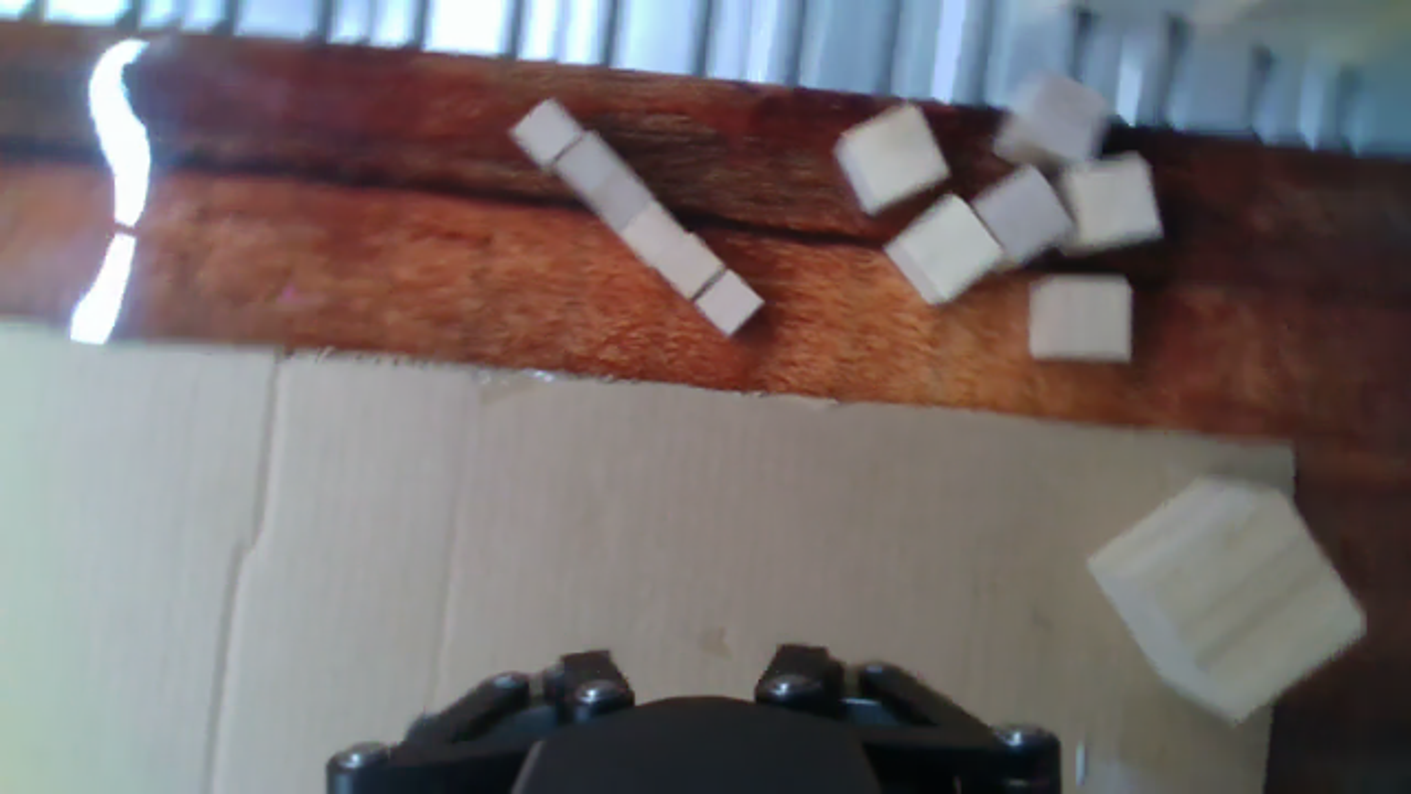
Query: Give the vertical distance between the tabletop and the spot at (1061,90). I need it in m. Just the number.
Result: 0.032
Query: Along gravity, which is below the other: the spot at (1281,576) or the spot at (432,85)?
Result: spot at (432,85)
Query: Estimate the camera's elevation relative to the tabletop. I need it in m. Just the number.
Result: 0.424
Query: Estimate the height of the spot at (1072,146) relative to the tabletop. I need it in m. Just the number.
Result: 0.032
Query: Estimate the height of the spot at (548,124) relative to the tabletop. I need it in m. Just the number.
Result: 0.020
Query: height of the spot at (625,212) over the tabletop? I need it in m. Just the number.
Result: 0.016
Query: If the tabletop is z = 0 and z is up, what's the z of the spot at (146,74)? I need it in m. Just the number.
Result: 0.000
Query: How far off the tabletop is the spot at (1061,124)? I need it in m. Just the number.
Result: 0.032
